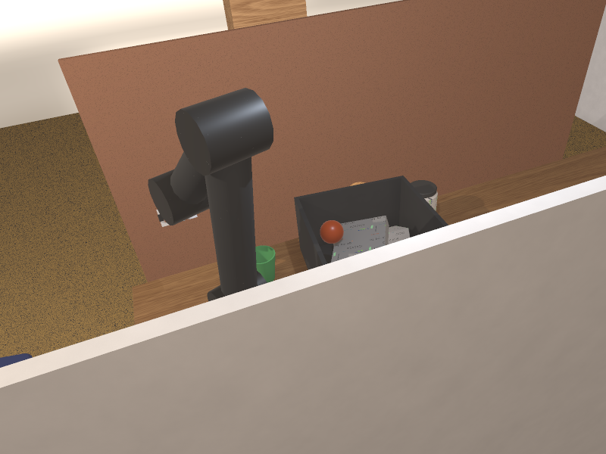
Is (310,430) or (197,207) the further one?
(197,207)

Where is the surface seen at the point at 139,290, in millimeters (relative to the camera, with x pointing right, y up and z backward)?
(-430, -166, -1138)

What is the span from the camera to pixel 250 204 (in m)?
0.72

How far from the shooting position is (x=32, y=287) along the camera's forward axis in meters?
2.40

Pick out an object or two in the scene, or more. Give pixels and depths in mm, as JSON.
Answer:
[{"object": "ball", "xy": [332, 231], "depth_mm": 1008}, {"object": "cup", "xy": [268, 266], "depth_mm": 1071}]

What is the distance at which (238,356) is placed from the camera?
0.37 metres

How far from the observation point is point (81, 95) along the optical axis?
3.802ft

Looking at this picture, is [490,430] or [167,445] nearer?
[167,445]

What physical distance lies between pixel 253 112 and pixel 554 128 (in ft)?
5.60

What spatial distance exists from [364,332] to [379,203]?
0.79m

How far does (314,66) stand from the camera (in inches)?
52.84

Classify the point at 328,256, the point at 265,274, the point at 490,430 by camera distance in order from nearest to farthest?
the point at 490,430 → the point at 265,274 → the point at 328,256

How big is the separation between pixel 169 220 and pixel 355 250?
16.34 inches

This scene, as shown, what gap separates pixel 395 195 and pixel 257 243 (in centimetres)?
62.8

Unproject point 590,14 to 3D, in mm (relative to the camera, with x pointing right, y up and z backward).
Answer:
(1064, 786, -1606)

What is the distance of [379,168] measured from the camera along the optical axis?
1636 millimetres

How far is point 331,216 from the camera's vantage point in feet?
3.82

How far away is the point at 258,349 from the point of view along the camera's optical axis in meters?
0.38
